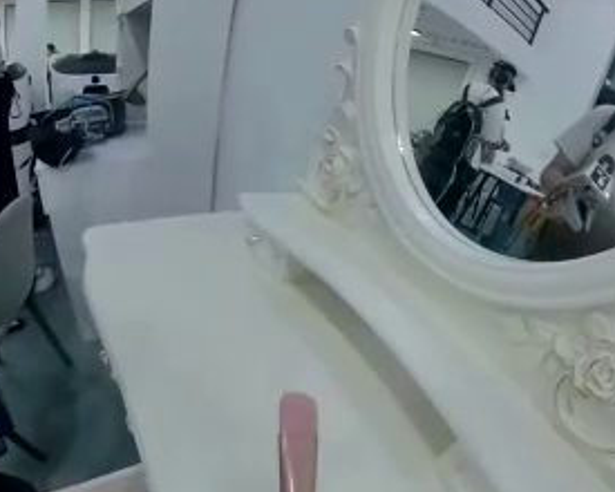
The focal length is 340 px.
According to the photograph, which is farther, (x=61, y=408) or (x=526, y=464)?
(x=61, y=408)

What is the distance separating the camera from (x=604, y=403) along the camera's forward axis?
25.5cm

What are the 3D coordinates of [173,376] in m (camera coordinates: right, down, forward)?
(-0.164, 0.151, 0.366)

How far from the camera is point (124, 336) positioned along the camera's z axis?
40.6cm

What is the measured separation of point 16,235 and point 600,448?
43.27 inches

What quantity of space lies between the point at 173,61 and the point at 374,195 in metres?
0.873

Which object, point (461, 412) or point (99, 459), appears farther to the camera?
point (99, 459)

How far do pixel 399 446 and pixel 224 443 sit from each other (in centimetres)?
20.7

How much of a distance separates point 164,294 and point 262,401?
248 millimetres

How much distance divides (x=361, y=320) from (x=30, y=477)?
1.158m

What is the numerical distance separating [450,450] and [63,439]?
1.216 m

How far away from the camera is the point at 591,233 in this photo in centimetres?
31.4

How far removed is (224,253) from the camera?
0.644 metres

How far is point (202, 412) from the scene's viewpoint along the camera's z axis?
0.330 metres

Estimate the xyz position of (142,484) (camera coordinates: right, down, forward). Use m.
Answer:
(-0.207, 0.278, 0.314)

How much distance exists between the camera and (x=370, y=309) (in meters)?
0.423

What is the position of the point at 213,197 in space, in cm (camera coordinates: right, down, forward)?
(-36.0, -19.4, 132.1)

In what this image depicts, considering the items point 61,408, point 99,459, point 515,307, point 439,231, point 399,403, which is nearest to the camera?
point 515,307

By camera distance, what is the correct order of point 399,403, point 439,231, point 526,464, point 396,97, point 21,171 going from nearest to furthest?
point 526,464 < point 399,403 < point 439,231 < point 396,97 < point 21,171

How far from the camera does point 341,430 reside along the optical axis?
0.348 m

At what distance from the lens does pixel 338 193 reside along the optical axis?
614 millimetres

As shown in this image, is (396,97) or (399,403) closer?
(399,403)

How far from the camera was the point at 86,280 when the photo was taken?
49.7 centimetres
